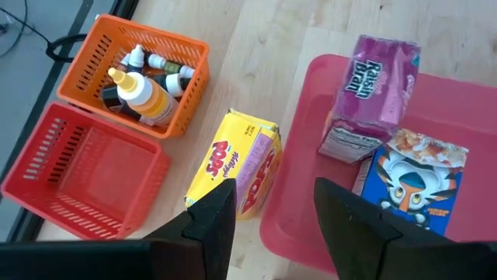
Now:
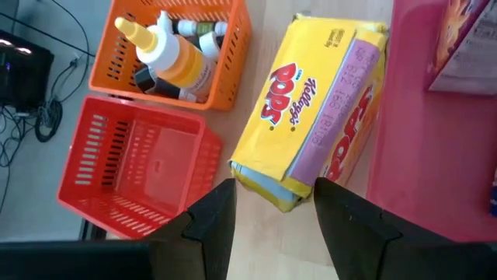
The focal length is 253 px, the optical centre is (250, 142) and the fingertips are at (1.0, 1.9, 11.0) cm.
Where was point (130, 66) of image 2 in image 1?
[97, 80]
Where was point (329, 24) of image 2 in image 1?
[247, 121]
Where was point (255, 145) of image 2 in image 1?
[202, 188]
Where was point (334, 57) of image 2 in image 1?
[248, 141]
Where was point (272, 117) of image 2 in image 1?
[212, 172]
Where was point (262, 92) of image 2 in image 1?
[208, 154]
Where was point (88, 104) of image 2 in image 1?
[52, 109]
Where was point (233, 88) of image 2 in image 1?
[186, 121]
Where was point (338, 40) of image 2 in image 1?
[251, 132]
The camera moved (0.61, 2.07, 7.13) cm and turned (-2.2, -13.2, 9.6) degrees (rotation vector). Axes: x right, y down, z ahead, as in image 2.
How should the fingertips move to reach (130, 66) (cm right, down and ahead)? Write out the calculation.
In image 1: (97, 80)
Lens distortion: small
Without the rotation = (97, 80) rotated by (2.2, 13.2, -9.6) degrees = (159, 96)
Parallax in y = 96 − 66 = 30 px
Pixels from centre = 96 − 142 = -46 px
Depth = (focal length × move down − pixels from centre × move ahead) / parallax = (253 × 2.07 − (-46) × 7.13) / 30 = (523.71 − (-327.98)) / 30 = 851.69 / 30 = 28.4 cm
Right of the camera ≈ -13.7 cm
Down from the camera ≈ -8.6 cm
Offset = (right, down, depth) − fingertips = (-13.7, -8.6, 28.4) − (1.0, 1.9, 11.0) = (-14.7, -10.5, 17.4) cm
Between the fingers? no
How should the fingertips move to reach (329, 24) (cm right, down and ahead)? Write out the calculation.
In image 1: (247, 121)
Lens distortion: small
Without the rotation = (247, 121) rotated by (2.2, 13.2, -9.6) degrees = (302, 106)
Parallax in y = 106 − 24 = 82 px
Pixels from centre = 106 − 142 = -36 px
Depth = (focal length × move down − pixels from centre × move ahead) / parallax = (253 × 2.07 − (-36) × 7.13) / 82 = (523.71 − (-256.68)) / 82 = 780.39 / 82 = 9.5 cm
Right of the camera = (x − centre x) × depth / focal length = (329 − 250) × 9.5 / 253 = 3.0 cm
Down from the camera = (y − centre y) × depth / focal length = (24 − 142) × 9.5 / 253 = -4.4 cm
Offset = (right, down, depth) − fingertips = (3.0, -4.4, 9.5) − (1.0, 1.9, 11.0) = (2.0, -6.3, -1.5) cm
Between the fingers? no
